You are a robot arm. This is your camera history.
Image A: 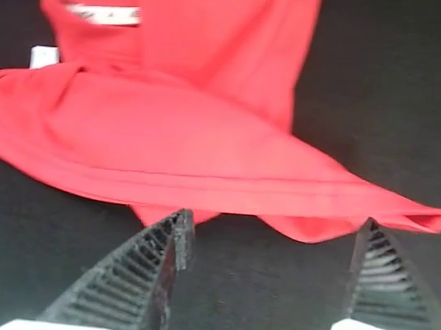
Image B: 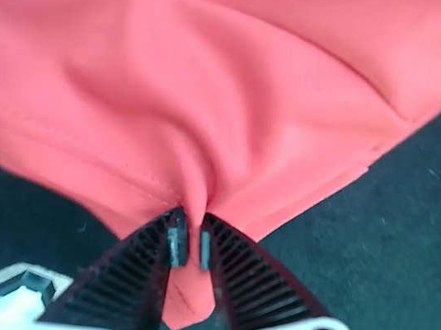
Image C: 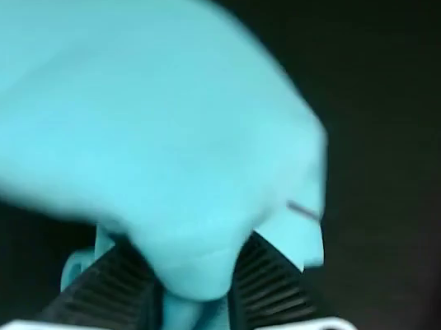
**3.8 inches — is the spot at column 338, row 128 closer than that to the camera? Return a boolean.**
False

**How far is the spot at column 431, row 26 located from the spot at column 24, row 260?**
9.3 inches.

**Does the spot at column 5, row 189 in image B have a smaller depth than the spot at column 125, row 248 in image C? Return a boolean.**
False

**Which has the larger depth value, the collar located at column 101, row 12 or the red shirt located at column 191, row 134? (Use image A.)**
The collar.

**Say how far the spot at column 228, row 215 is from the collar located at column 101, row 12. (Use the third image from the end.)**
6.4 inches.

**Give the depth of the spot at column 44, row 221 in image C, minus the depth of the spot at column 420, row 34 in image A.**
-2.3 inches.

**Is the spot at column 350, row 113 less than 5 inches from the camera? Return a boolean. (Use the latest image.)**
False

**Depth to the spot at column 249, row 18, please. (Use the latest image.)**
7.2 inches.

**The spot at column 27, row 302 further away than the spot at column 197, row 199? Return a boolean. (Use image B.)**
True

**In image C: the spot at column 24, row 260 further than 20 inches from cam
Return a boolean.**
False

